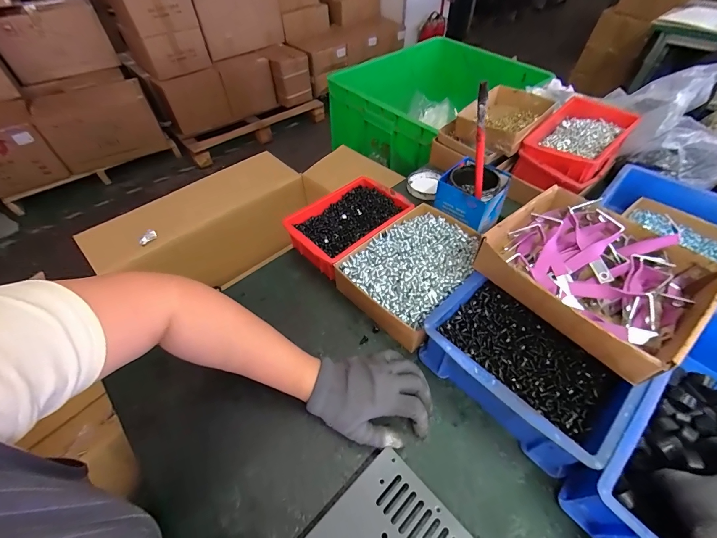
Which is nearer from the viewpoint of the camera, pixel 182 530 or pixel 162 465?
pixel 182 530

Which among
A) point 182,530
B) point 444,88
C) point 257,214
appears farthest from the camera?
point 444,88

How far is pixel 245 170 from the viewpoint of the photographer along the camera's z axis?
2.952 ft

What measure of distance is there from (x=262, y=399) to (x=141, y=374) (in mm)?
156

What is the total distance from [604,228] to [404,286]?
0.901ft

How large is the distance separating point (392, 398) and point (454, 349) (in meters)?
0.088

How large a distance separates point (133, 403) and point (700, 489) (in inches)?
22.78

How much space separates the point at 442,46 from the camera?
1158 millimetres

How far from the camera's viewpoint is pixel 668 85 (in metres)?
0.576

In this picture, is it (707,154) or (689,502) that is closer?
(689,502)

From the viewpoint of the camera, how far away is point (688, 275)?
391 mm

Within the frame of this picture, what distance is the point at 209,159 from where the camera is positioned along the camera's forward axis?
2057mm

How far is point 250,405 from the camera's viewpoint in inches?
15.89

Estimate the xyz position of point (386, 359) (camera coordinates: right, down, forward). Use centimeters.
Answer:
(3.5, 11.3, 40.5)

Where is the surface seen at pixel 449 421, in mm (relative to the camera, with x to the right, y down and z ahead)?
(109, 183, 388)

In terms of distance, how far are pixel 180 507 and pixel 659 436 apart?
1.672 ft

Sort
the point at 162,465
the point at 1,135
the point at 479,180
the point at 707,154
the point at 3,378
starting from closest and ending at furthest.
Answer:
the point at 3,378, the point at 162,465, the point at 479,180, the point at 707,154, the point at 1,135

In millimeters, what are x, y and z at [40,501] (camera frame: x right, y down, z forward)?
(-188, 137, 191)

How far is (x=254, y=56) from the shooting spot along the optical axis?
220.2cm

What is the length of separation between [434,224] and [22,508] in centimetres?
52.3

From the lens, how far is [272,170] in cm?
90.4

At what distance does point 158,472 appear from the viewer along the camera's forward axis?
375 mm

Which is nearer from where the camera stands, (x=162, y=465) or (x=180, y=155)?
(x=162, y=465)
